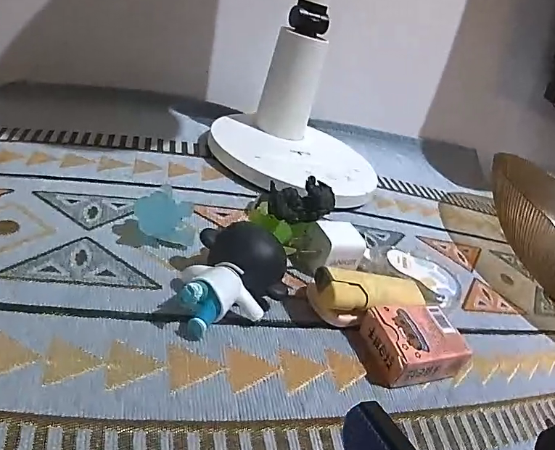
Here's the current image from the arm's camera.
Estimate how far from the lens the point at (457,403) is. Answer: 0.218 meters
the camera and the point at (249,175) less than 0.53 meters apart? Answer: yes
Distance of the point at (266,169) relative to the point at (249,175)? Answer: 0.013 meters
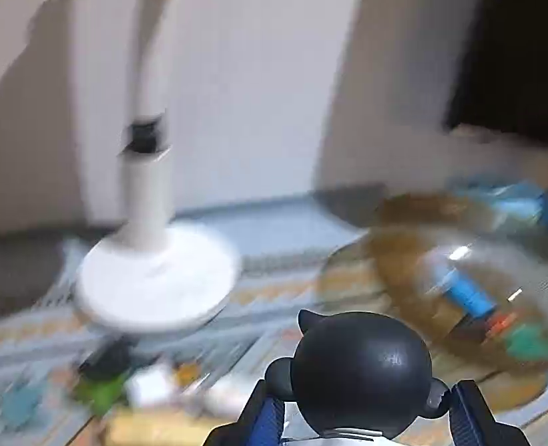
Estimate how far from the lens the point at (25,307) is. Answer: 0.334 meters
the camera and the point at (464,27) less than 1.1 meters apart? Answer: yes
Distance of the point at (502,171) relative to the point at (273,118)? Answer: 0.406 meters
